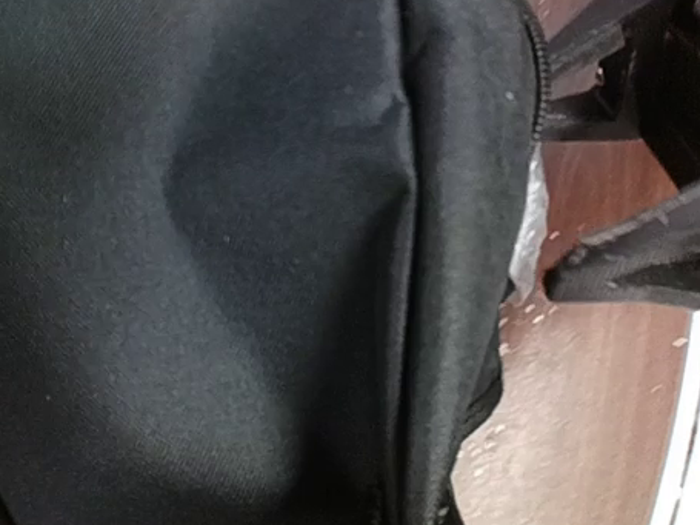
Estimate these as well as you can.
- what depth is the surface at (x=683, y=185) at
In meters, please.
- Looks like 0.156 meters.
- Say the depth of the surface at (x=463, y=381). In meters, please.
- About 0.079 meters.
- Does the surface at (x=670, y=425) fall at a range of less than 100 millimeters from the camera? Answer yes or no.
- No.
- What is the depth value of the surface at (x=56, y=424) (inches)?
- The surface at (x=56, y=424) sits about 4.1 inches away.
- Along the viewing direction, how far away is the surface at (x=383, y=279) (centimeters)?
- Looks like 8.5 centimeters.
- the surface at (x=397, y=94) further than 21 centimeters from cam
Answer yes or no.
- No.
